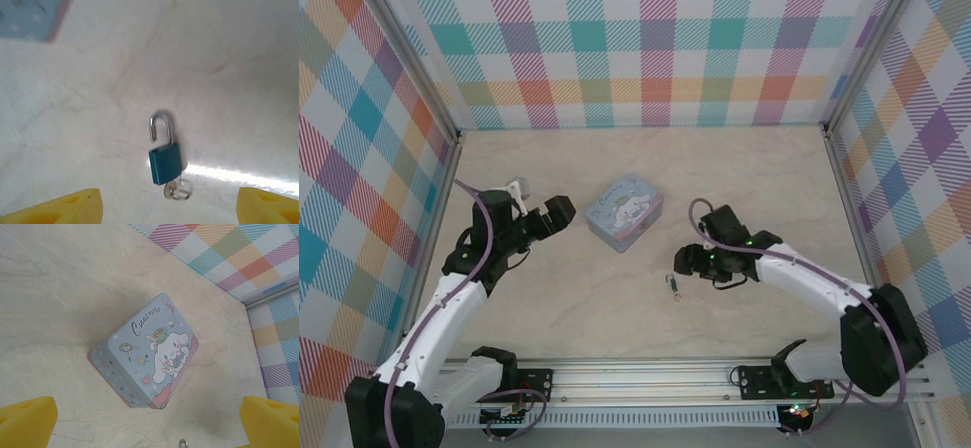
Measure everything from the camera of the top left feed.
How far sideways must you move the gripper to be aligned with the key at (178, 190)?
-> 9 mm right
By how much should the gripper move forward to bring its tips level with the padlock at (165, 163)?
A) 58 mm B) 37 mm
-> A) 58 mm
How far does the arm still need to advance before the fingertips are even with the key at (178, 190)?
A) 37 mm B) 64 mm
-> B) 64 mm
